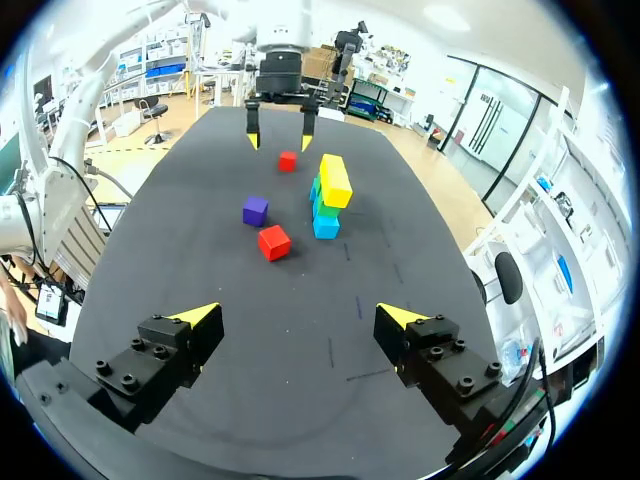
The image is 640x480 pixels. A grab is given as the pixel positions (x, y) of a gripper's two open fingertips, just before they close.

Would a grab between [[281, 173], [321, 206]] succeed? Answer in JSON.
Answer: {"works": false, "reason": "finger_hits_object"}

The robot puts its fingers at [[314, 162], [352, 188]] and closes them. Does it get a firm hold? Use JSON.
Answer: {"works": true}

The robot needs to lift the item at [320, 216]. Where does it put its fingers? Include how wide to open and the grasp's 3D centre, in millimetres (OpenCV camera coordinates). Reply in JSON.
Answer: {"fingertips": [[303, 192], [354, 190]], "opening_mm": 85, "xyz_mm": [35, -61, 303]}

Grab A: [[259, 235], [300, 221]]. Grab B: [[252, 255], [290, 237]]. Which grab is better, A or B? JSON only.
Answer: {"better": "B", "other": "slips"}

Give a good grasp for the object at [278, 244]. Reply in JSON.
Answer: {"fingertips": [[259, 230], [285, 267]]}

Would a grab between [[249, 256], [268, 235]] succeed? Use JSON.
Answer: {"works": false, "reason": "misses"}

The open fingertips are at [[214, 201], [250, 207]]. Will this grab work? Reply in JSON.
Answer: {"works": false, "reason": "finger_hits_object"}

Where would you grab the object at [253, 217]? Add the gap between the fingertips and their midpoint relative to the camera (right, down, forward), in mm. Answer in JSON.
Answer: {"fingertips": [[239, 212], [272, 219]], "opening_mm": 52, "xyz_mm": [-77, -26, 313]}

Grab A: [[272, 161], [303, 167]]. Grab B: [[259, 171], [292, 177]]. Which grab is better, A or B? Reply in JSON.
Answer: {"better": "A", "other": "misses"}

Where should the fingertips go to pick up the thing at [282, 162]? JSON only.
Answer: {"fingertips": [[274, 162], [299, 166]]}

